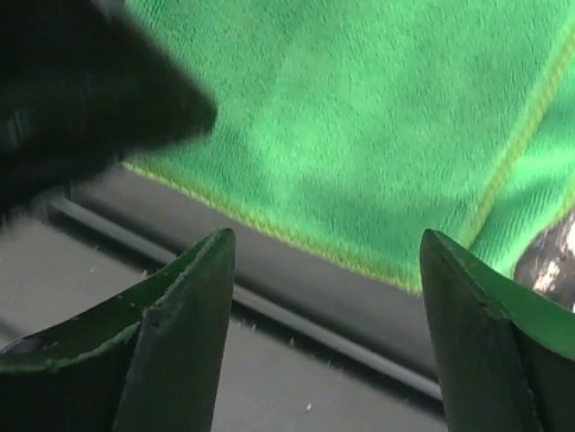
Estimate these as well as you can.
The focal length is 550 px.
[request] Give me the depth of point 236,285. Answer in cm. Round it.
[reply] 22 centimeters.
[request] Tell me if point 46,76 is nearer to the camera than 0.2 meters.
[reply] Yes.
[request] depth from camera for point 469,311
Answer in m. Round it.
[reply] 0.10 meters.
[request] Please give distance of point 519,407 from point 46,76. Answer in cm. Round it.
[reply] 10 centimeters.
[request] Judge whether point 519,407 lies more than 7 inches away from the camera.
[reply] No.
